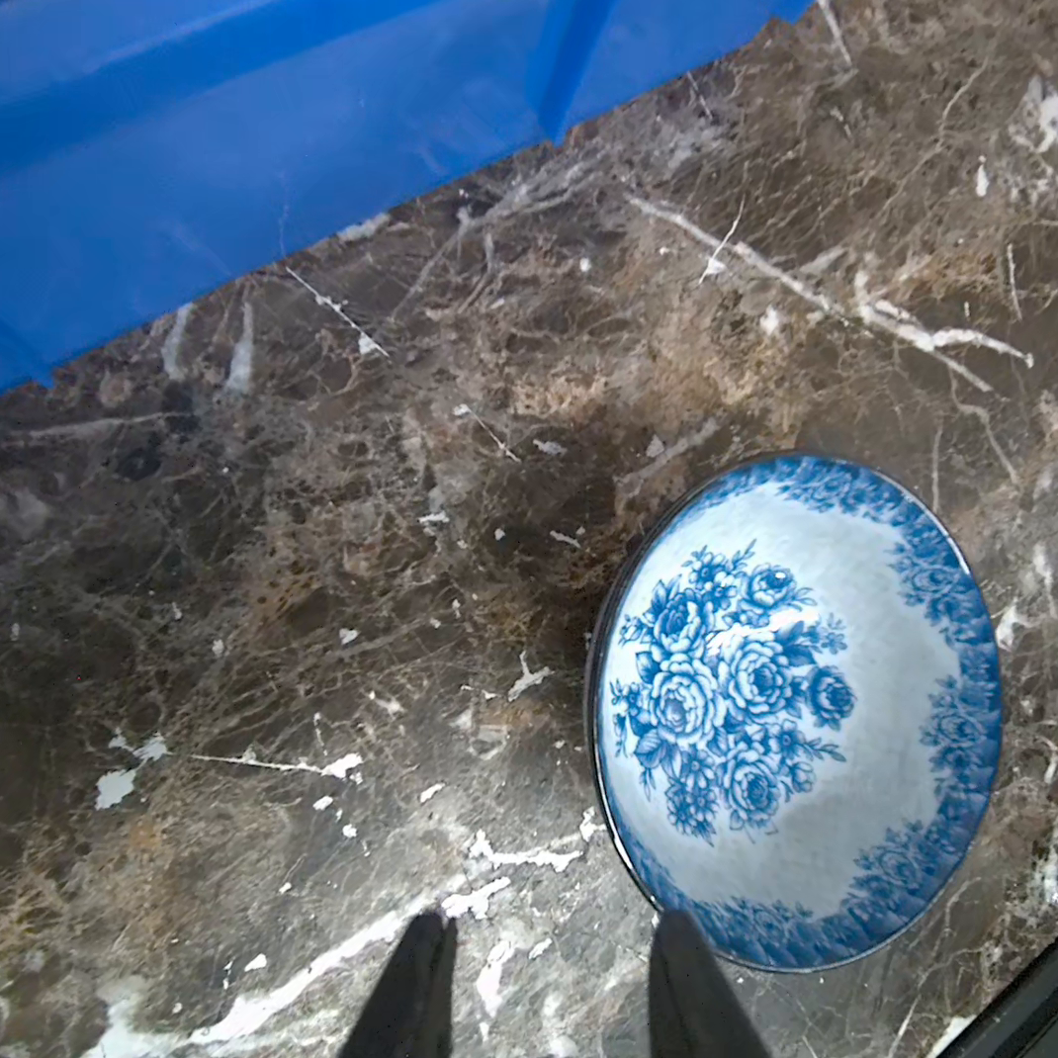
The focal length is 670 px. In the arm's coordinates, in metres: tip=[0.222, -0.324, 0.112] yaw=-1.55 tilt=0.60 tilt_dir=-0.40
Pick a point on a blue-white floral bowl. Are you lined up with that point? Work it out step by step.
Blue-white floral bowl: at (796, 698)
Where the gripper would land if lowered straight down: (442, 794)
Error right in the picture ≈ 0.112 m
Error up in the picture ≈ 0.024 m
Picture right, in the arm's axes = (cos(yaw), sin(yaw)) = (cos(-1.55), sin(-1.55)) = (0.021, -1.000)
Picture up, in the arm's axes = (-sin(yaw), cos(yaw)) = (1.000, 0.021)
Move = error right * picture right + error up * picture up = 0.112 * (0.021, -1.000) + 0.024 * (1.000, 0.021) = (0.026, -0.111) m
New position = tip + move = (0.222, -0.324) + (0.026, -0.111) = (0.248, -0.435) m
Distance to move = sqrt(0.026^2 + (-0.111)^2) = 0.114 m
Lined up (within 0.02 m)? 0.114 >= 0.02, so no
